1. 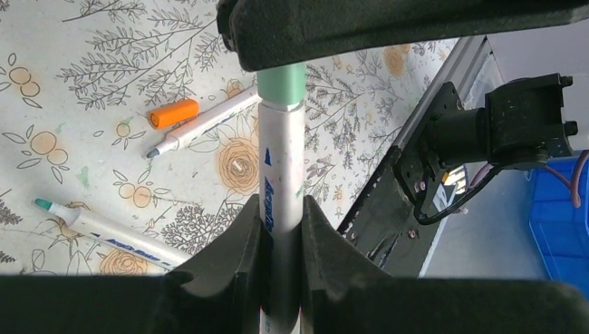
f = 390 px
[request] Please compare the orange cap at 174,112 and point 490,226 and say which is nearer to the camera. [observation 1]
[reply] The orange cap at 174,112
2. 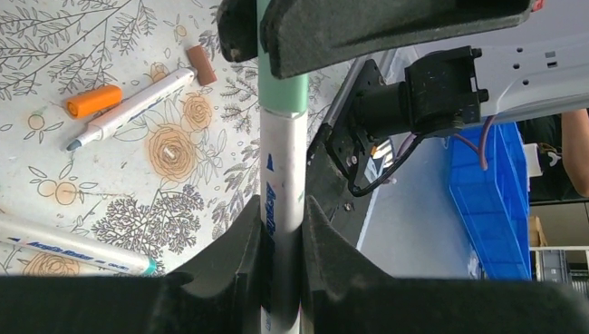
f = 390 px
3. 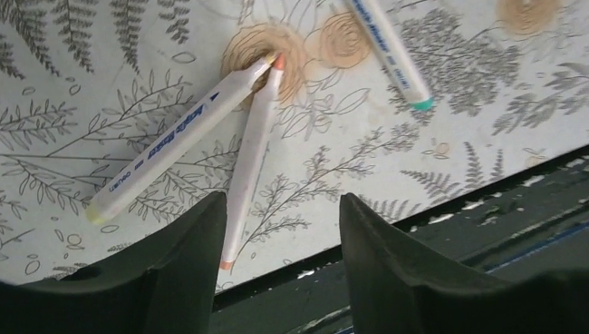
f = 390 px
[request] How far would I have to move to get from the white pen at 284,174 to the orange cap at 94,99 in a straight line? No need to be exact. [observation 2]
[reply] 0.17m
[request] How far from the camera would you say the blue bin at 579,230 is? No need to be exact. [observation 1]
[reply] 0.64m
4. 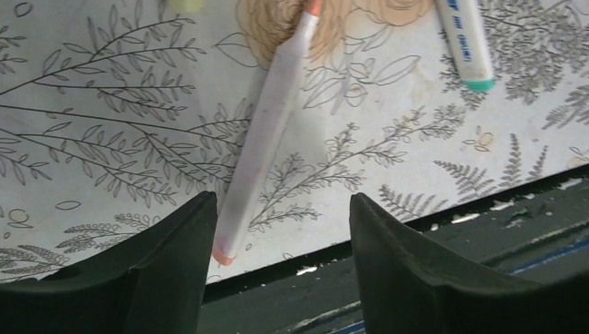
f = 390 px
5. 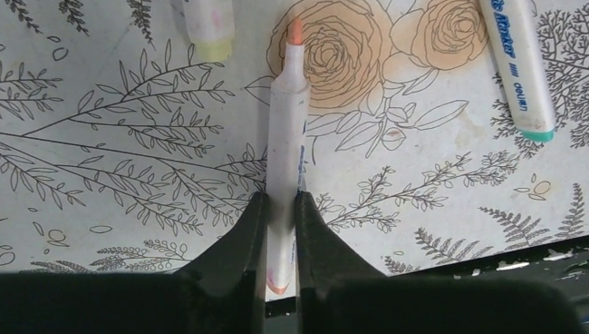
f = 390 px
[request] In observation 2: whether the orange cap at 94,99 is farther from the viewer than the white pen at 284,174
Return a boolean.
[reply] True
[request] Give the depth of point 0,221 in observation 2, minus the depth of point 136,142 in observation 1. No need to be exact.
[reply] -0.06m
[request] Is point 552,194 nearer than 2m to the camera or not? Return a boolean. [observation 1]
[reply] True
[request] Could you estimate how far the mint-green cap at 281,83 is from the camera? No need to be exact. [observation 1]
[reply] 0.09m
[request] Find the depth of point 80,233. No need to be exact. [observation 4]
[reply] 0.15m
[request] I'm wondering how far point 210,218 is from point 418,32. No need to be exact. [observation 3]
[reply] 0.14m
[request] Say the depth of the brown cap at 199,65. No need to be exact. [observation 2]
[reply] 0.30m
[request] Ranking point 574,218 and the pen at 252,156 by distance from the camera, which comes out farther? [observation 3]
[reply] Point 574,218
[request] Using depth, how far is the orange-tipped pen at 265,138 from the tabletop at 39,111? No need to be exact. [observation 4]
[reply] 0.08m
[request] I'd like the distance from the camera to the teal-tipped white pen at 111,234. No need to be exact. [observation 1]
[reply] 0.21m
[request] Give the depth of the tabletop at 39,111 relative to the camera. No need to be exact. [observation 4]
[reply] 0.12m
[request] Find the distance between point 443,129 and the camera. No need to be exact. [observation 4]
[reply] 0.18m
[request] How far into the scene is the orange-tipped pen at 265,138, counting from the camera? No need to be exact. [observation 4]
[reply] 0.15m
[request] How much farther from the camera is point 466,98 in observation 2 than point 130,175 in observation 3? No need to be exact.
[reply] 0.22m
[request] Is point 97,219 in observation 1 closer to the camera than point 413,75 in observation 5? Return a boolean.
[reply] False
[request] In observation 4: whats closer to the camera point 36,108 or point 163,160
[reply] Point 36,108
